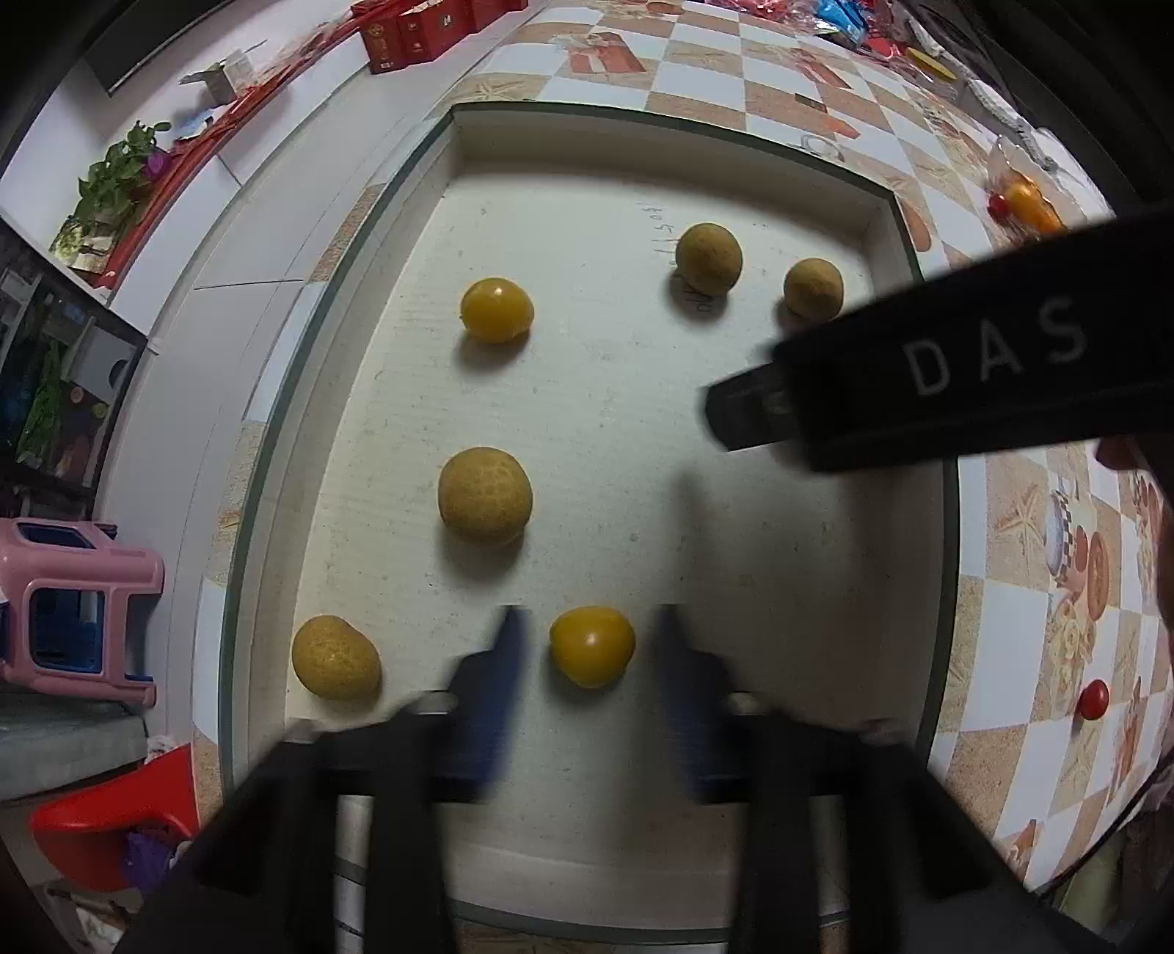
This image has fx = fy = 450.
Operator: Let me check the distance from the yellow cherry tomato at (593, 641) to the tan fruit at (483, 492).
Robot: 4.6 centimeters
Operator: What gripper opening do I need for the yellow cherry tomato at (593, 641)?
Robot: 2.1 centimeters
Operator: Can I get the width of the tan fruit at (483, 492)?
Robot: 2.5 centimeters
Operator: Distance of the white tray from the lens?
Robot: 13.3 centimeters
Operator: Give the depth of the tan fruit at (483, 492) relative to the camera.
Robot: 11.2 centimeters
